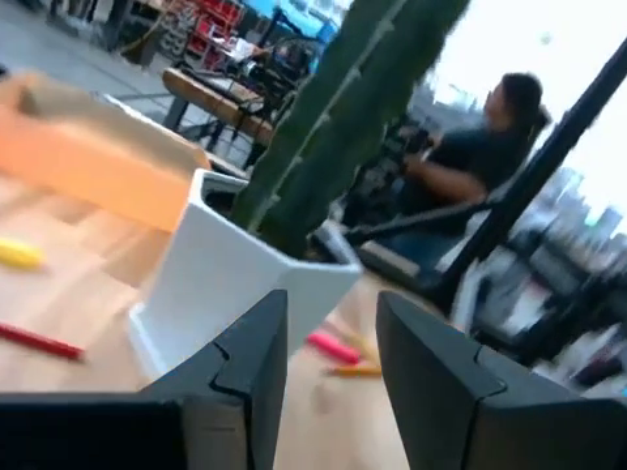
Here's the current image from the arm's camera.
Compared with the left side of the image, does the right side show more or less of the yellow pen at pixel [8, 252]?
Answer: less
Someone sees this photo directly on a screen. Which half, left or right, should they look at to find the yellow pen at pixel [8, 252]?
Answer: left
